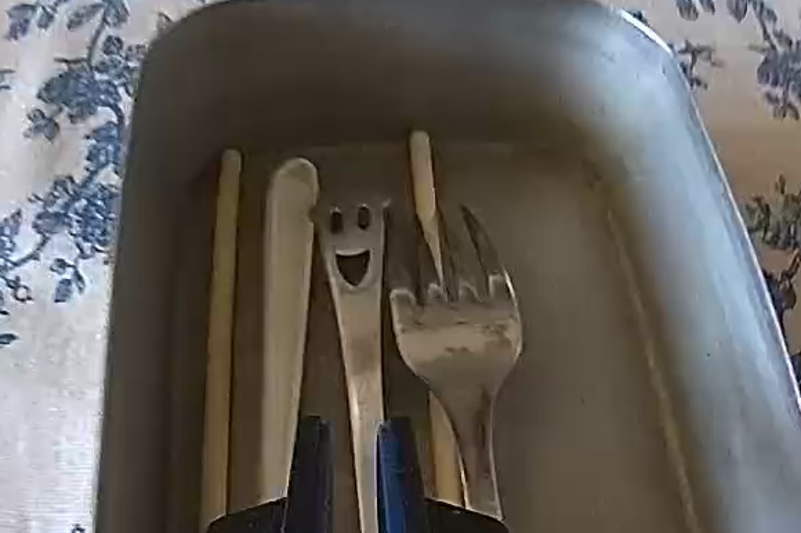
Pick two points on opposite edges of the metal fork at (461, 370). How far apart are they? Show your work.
True size ~ 2.2 cm
Endpoints: (427, 386), (521, 344)
Size in pixels = sqrt((521 - 427)**2 + (386 - 344)**2) = 103 px
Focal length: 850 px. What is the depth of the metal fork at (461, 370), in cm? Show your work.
Distance = focal length * true size / size in pixels = 850 * 2.2 / 103 = 18.2 cm
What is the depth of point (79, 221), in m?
0.221
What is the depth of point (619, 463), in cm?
18.4
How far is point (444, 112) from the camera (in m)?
0.225
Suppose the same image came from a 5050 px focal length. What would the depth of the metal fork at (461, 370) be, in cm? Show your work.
Distance = focal length * true size / size in pixels = 5050 * 2.2 / 103 = 107.9 cm
